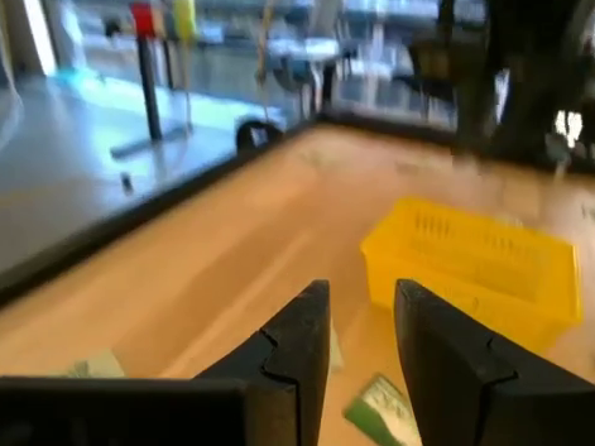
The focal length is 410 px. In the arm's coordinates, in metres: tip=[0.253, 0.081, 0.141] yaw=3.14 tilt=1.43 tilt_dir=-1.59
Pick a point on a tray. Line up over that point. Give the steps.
Tray: pixel (478, 259)
Spot straight below the gripper: below the image
Offset right in the image ≈ 0.151 m
Offset up in the image ≈ 0.227 m
Image right, in the arm's axes = (cos(yaw), sin(yaw)) = (cos(3.14), sin(3.14)) = (-1.000, 0.002)
Image up, in the arm's axes = (-sin(yaw), cos(yaw)) = (-0.002, -1.000)
Move = offset right · image right + offset up · image up = 0.151 · (-1.000, 0.002) + 0.227 · (-0.002, -1.000) = (-0.151, -0.227) m
Target = tip + move = (0.253, 0.081) + (-0.151, -0.227) = (0.102, -0.146) m
Length of the move = √((-0.151)² + (-0.227)²) = 0.273 m
Lined up to begin with (within 0.02 m)? 0.273 ≥ 0.02, so no
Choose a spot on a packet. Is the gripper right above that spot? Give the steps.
Packet: pixel (382, 407)
Spot straight below the gripper: below the image
Offset right in the image ≈ 0.046 m
Offset up in the image ≈ 0.082 m
Image right, in the arm's axes = (cos(yaw), sin(yaw)) = (cos(3.14), sin(3.14)) = (-1.000, 0.002)
Image up, in the arm's axes = (-sin(yaw), cos(yaw)) = (-0.002, -1.000)
Move = offset right · image right + offset up · image up = 0.046 · (-1.000, 0.002) + 0.082 · (-0.002, -1.000) = (-0.046, -0.082) m
Target = tip + move = (0.253, 0.081) + (-0.046, -0.082) = (0.207, -0.001) m
Length of the move = √((-0.046)² + (-0.082)²) = 0.094 m
Lined up (within 0.02 m)? 0.094 ≥ 0.02, so no
